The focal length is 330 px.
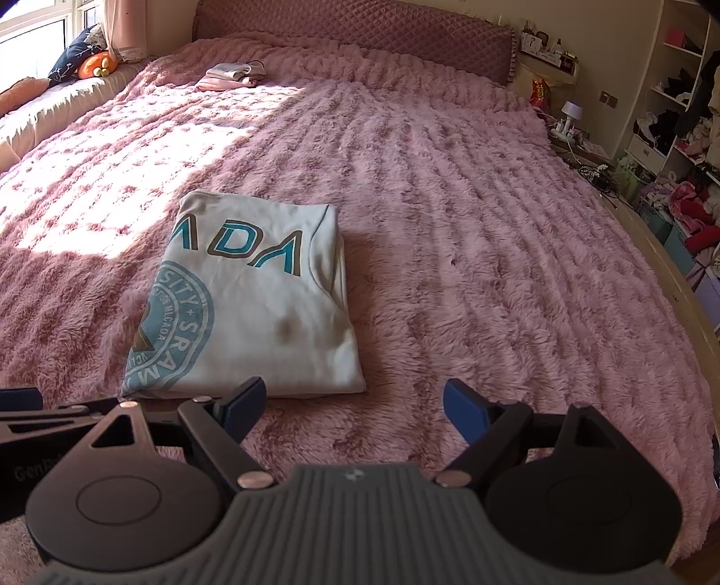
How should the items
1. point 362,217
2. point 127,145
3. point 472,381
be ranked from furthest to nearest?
point 127,145 → point 362,217 → point 472,381

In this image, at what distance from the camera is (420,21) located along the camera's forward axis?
147.2 centimetres

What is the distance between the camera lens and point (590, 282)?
51.4 centimetres

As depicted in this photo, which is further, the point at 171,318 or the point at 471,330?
the point at 471,330

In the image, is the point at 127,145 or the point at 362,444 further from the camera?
the point at 127,145

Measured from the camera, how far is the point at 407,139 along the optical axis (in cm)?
85.8

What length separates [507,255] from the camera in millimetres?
529

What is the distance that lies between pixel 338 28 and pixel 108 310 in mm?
2049

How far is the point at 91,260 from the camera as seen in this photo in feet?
1.295

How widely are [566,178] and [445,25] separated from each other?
1.367m

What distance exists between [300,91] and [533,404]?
1343 millimetres

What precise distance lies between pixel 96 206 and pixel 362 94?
114.3 centimetres

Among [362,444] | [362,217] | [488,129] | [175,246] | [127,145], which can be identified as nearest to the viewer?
[362,444]

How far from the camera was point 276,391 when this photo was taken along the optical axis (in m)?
0.306

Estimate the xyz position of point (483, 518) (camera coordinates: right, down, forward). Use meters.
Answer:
(0.021, 0.036, 0.044)

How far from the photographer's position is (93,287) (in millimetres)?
366

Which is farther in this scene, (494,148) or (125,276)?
(494,148)

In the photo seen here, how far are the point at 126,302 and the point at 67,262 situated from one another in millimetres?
179

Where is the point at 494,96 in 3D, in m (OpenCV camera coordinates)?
(0.706, -1.043, 1.370)

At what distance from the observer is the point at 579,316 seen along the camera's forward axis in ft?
1.474

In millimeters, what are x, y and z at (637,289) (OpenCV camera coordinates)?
(573, -27, 506)

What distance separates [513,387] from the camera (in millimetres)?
355

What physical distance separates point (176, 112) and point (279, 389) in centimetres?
104.8
